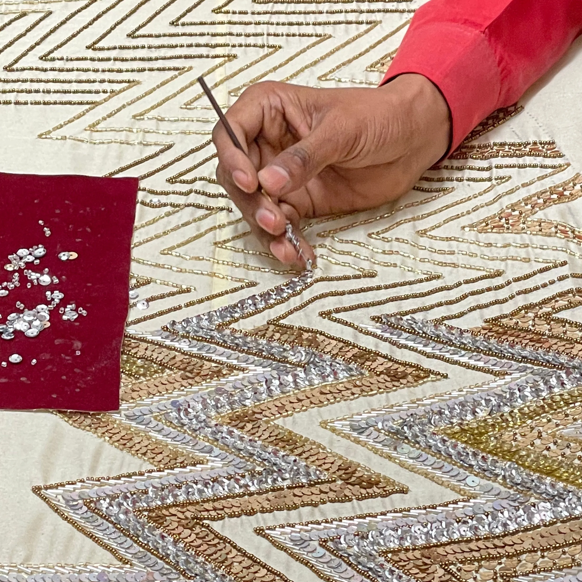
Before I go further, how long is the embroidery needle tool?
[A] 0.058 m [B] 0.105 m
B

